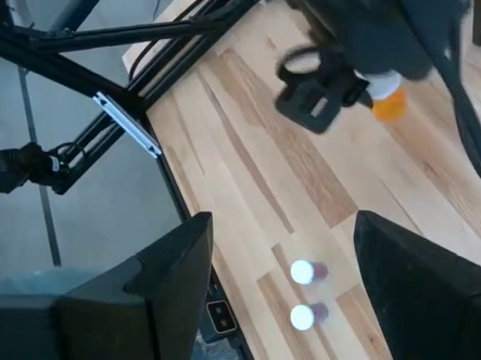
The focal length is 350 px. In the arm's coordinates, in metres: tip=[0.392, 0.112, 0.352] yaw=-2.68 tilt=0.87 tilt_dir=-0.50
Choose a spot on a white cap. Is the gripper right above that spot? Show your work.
White cap: at (303, 318)
Going straight down, the gripper lands at: (441, 268)
Offset right in the picture ≈ -0.138 m
Offset up in the picture ≈ -0.053 m
Picture right, in the arm's axes = (cos(yaw), sin(yaw)) = (cos(-2.68), sin(-2.68)) = (-0.895, -0.445)
Picture up, in the arm's axes = (-sin(yaw), cos(yaw)) = (0.445, -0.895)
Move = offset right * picture right + offset up * picture up = -0.138 * (-0.895, -0.445) + (-0.053) * (0.445, -0.895) = (0.100, 0.109) m
New position = tip + move = (0.392, 0.112) + (0.100, 0.109) = (0.492, 0.221) m
Length of the move = sqrt(0.100^2 + 0.109^2) = 0.148 m
Lined up (within 0.02 m)? 0.148 >= 0.02, so no
